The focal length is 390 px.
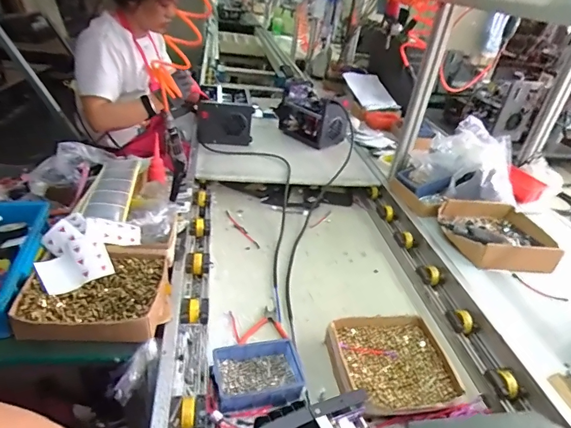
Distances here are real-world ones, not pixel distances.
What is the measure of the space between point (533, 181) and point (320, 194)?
653 mm

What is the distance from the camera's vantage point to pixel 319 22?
7.497 ft

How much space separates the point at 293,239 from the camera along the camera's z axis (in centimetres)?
108.9

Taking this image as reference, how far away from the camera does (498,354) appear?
752mm

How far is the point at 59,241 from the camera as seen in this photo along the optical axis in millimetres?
714

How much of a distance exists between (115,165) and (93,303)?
0.446 metres

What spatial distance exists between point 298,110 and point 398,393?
1.101 m

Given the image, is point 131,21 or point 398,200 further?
point 131,21

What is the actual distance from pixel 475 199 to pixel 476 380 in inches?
22.11

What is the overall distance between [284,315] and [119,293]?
0.339 m

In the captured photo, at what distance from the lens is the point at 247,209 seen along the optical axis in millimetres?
1215

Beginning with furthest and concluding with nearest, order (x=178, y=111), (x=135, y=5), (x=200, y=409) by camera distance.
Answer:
(x=178, y=111), (x=135, y=5), (x=200, y=409)

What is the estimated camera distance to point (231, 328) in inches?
31.52

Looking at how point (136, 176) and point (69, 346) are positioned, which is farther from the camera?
point (136, 176)

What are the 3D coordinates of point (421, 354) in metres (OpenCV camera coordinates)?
(0.265, 0.273, 0.755)

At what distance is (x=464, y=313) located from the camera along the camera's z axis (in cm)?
82.5

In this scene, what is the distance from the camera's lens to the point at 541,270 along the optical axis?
931 mm

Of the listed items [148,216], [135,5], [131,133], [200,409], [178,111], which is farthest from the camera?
[178,111]

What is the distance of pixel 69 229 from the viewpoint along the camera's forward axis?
71.6 cm

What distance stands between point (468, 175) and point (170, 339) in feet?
3.048

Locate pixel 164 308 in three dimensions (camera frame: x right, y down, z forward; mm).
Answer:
(-219, 171, 704)

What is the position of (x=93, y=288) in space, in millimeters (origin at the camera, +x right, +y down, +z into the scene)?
(-338, 132, 684)

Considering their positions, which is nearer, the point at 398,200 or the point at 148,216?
the point at 148,216
